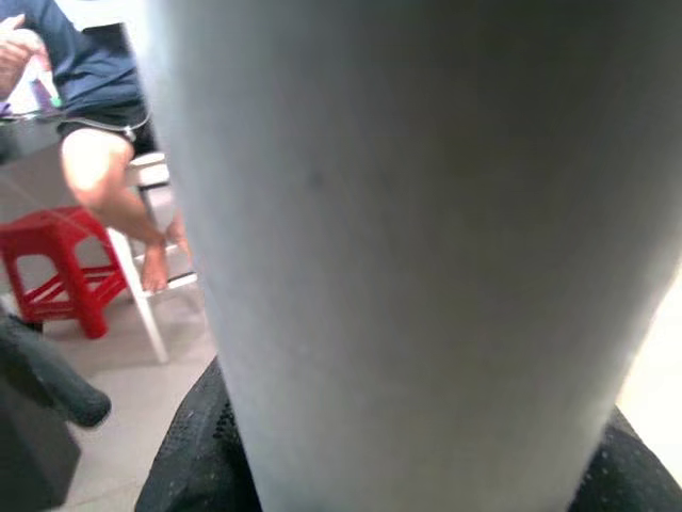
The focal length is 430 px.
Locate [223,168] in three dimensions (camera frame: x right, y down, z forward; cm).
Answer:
(-1.3, -0.9, 4.5)

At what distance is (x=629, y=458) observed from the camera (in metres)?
0.063

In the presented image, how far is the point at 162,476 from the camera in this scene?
60 mm

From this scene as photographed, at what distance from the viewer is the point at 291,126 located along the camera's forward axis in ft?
0.132

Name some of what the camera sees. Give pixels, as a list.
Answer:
- red stool (60,261)

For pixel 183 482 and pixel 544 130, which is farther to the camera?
pixel 183 482

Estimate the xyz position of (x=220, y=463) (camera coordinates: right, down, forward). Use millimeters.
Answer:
(-18, 31, 63)

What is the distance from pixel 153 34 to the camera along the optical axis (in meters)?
0.043

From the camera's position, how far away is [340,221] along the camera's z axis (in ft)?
0.141

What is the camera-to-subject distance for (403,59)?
0.037 m

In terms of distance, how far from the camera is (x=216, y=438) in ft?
0.211

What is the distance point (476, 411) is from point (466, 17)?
43mm

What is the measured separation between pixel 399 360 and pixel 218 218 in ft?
0.086

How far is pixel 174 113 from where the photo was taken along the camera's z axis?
0.047 m

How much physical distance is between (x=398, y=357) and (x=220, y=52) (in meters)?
0.037
